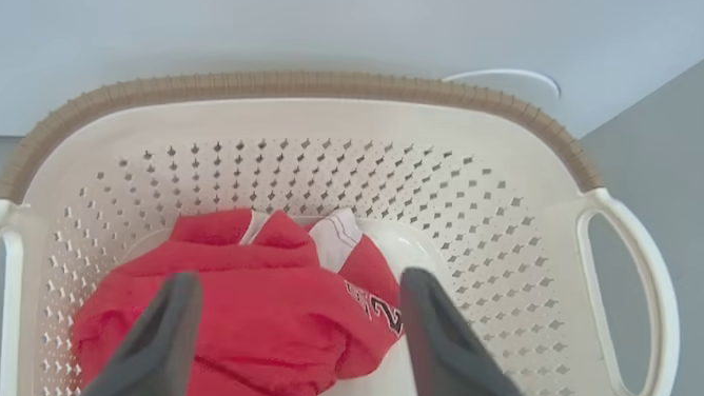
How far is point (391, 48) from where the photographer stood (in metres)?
0.262

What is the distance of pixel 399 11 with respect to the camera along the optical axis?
0.236 metres

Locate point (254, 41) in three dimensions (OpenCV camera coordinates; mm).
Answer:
(-47, -75, 243)

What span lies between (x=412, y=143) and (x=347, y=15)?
86 millimetres

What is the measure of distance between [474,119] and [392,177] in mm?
69

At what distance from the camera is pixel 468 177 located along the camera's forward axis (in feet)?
0.976

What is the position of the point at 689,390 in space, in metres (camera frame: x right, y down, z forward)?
(0.276, 0.158, 0.440)

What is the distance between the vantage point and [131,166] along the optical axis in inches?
10.36

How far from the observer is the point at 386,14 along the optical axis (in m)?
0.236

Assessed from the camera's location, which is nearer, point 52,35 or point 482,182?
point 52,35

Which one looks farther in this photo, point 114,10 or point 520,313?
point 520,313

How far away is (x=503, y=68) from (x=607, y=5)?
0.060 meters

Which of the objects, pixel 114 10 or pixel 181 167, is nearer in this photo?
pixel 114 10

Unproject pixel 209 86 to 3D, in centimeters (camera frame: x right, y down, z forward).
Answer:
(-7.1, -5.5, 24.9)

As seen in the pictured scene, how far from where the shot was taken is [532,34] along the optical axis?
0.870 feet

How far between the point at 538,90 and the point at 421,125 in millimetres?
91

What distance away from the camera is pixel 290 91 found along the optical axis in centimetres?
25.7

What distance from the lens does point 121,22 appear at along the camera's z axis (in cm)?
21.9

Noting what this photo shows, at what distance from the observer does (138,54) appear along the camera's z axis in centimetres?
24.2

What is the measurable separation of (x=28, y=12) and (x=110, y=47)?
3.9 centimetres

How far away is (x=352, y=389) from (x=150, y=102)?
0.728 ft
